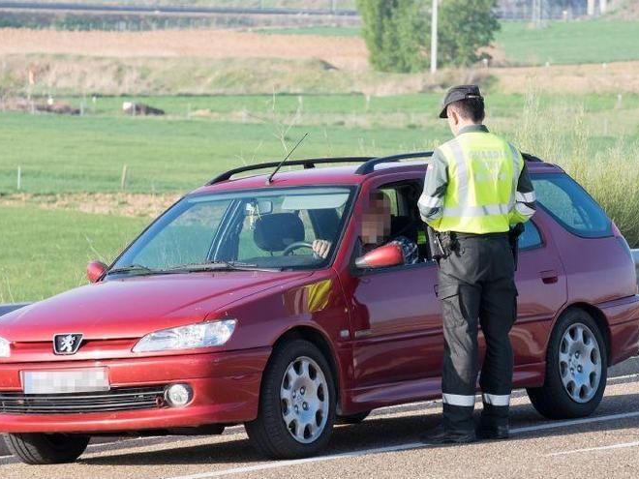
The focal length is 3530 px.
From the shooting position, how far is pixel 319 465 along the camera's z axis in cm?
1692

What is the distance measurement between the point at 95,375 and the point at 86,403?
6.7 inches

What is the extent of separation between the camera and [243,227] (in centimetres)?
1957

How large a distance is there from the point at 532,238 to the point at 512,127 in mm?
19590

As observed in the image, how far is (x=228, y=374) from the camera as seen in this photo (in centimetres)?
1669

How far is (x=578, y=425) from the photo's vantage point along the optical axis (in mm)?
19975

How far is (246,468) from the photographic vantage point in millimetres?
16815

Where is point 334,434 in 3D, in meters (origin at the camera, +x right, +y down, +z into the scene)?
(0.09, 1.11, 20.11)

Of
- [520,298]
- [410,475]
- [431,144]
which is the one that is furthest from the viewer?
[431,144]

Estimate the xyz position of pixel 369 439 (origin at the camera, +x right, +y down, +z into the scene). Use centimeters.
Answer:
(27, 110, 1931)

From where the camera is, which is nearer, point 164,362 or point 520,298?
point 164,362

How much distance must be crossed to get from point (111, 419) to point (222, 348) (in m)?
0.63

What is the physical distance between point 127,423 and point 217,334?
0.60m

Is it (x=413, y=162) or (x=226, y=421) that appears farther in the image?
(x=413, y=162)

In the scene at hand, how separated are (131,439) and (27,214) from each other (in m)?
56.9

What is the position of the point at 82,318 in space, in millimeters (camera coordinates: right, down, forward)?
(-1146, 384, 17102)

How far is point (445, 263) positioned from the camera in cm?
1862

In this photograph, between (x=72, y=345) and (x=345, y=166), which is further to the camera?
(x=345, y=166)

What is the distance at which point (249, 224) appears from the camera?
19534mm

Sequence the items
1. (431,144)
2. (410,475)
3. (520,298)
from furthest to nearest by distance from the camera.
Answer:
(431,144), (520,298), (410,475)

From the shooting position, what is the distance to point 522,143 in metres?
33.3

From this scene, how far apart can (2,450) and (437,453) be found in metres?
2.80

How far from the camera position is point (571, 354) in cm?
2097
